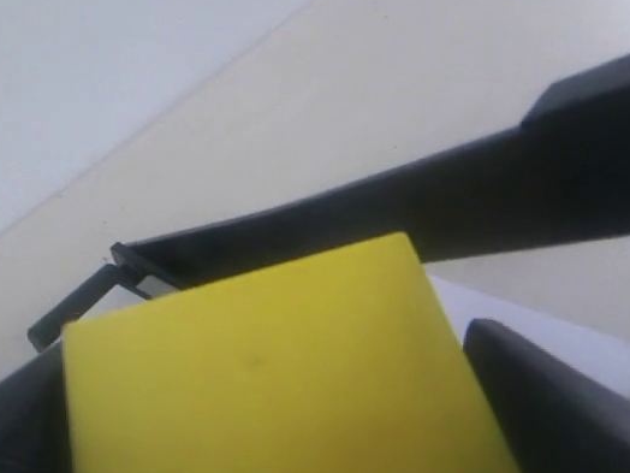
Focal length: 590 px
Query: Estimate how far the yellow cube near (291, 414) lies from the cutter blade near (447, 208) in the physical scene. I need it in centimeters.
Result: 6.0 centimetres
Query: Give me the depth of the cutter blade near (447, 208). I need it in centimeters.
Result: 12.6 centimetres
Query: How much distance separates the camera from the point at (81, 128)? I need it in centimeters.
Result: 34.8 centimetres
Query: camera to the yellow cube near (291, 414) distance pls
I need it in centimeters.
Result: 8.4 centimetres
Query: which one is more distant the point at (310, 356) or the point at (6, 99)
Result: the point at (6, 99)
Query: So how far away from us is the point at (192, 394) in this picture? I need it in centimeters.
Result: 8.8 centimetres
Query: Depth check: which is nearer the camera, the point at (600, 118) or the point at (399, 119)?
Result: the point at (600, 118)
